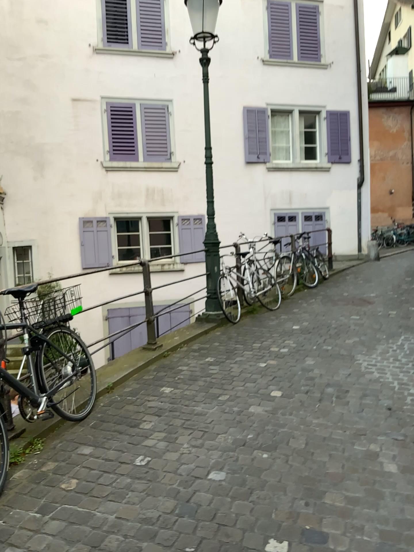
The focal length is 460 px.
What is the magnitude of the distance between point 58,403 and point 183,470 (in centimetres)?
130

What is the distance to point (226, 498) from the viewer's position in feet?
7.62

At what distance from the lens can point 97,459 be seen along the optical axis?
2723 millimetres

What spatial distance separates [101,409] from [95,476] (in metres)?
0.90

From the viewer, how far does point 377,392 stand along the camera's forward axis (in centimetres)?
356

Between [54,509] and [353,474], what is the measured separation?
1.57 metres

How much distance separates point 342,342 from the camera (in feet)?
15.8

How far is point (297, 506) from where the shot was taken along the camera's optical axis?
224cm

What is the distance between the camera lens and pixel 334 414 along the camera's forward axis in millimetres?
3227

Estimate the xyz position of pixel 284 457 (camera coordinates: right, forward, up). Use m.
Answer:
(0.45, 2.69, -1.07)

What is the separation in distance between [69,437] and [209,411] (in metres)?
0.98

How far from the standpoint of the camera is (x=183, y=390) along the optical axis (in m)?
3.78

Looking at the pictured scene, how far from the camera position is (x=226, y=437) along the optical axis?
295 cm

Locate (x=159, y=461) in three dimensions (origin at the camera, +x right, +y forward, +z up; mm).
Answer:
(-280, 2684, -1086)

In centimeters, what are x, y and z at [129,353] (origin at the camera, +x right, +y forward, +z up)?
(-82, 484, -83)

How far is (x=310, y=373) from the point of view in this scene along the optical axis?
13.3 feet
